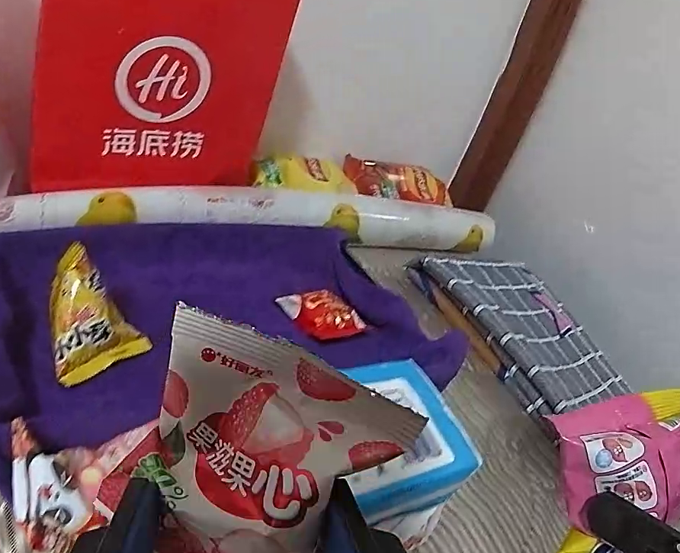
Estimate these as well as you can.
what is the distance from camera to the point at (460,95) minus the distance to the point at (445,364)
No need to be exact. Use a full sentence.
Along the optical axis, the point at (460,95) is offset behind the point at (445,364) by 36 cm.

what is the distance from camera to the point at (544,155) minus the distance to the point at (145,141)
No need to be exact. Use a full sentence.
Along the optical axis, the point at (544,155) is offset behind the point at (145,141) by 33 cm.

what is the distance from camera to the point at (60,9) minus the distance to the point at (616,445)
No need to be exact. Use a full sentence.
Along the optical axis, the point at (60,9) is offset behind the point at (616,445) by 12 cm.

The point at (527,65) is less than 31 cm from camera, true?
No.

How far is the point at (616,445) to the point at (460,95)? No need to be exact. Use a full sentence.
Going straight from the point at (616,445) to the point at (460,95) covers 68 cm.

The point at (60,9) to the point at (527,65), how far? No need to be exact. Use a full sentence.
The estimated distance from the point at (527,65) to the point at (60,9) is 68 cm.

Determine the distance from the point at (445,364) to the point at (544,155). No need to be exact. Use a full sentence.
The segment joining the point at (445,364) and the point at (544,155) has a length of 54 cm.

